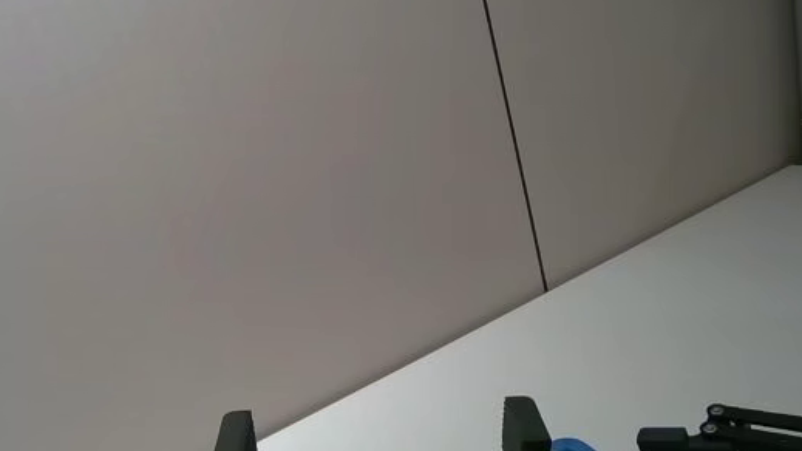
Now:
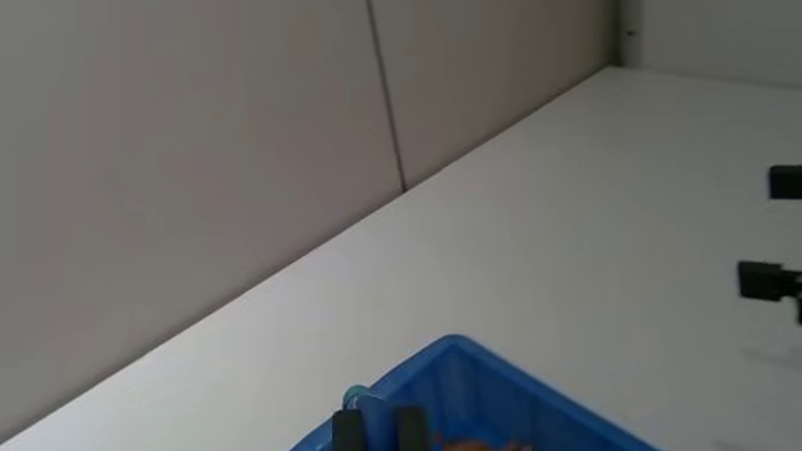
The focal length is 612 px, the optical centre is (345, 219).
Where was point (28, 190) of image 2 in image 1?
[182, 269]
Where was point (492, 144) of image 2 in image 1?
[645, 247]
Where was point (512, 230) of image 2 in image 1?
[659, 339]
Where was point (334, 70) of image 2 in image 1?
[469, 169]
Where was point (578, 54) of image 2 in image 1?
[751, 154]
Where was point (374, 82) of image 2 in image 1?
[511, 181]
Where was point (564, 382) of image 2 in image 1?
out of view
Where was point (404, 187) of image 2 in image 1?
[545, 287]
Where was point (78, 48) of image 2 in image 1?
[232, 148]
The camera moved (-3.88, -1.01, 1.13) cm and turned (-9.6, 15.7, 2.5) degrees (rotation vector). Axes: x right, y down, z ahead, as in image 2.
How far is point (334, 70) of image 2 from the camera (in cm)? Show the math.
Match in image 1: (469, 169)
Lens distortion: small
Corrected for the turn = (469, 169) rotated by (9.6, -15.7, -2.5) degrees = (296, 63)
Disparity in x = 296 - 334 = -38 px
Pixels from centre = 296 - 345 = -49 px
Depth = (focal length × move right - pixels from centre × move ahead) / disparity = (612 × (-3.88) - (-49) × 1.13) / (-38) = (-2374.56 - (-55.37)) / (-38) = -2319.19 / (-38) = 61.0 cm
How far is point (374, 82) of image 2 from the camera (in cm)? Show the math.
Match in image 1: (511, 181)
Lens distortion: small
Corrected for the turn = (511, 181) rotated by (9.6, -15.7, -2.5) degrees = (337, 75)
Disparity in x = 337 - 374 = -37 px
Pixels from centre = 337 - 345 = -8 px
Depth = (focal length × move right - pixels from centre × move ahead) / disparity = (612 × (-3.88) - (-8) × 1.13) / (-37) = (-2374.56 - (-9.04)) / (-37) = -2365.52 / (-37) = 63.9 cm
